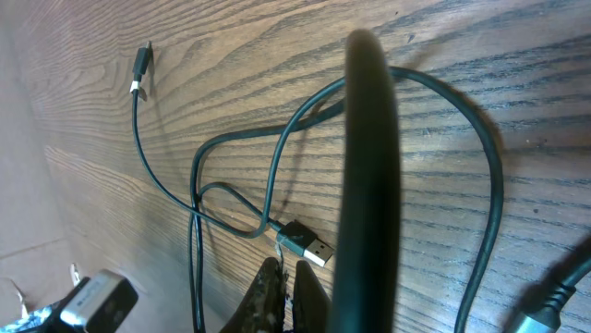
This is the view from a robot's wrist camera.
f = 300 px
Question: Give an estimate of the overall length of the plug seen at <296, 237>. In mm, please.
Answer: 32 mm

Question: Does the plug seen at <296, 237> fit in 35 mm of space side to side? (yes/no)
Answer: yes

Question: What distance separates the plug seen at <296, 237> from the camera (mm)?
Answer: 167 mm

